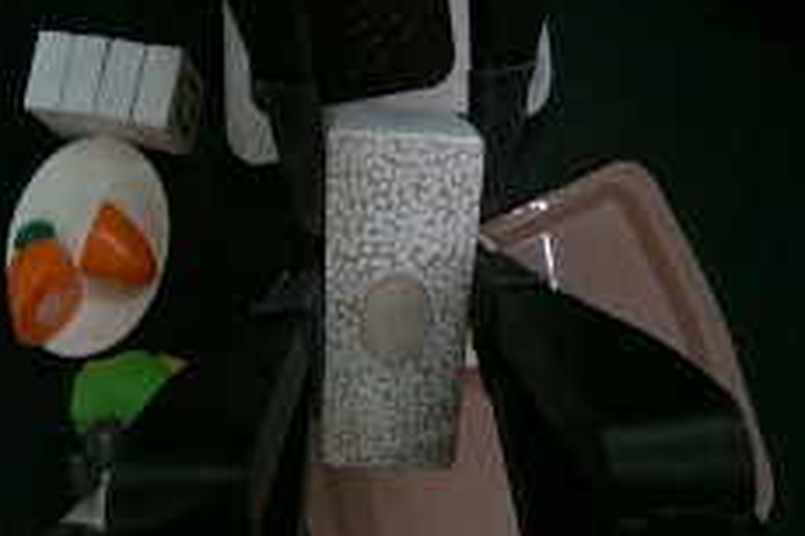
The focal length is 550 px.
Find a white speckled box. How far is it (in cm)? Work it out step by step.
Position in the image: (400, 285)
Endpoints: (328, 283), (468, 285)
Size in the image = √((468 - 328)² + (285 - 283)²) = 140 px
Actual size ≈ 3.2 cm
Distance from the camera = focal length · actual size / size in the image = 550 · 3.2 / 140 = 12.6 cm
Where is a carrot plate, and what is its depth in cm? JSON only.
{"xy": [89, 236], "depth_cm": 32.6}
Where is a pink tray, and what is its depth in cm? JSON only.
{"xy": [638, 285], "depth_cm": 32.0}
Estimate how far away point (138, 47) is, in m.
0.34
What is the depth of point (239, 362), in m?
0.09
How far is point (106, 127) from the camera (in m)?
0.35
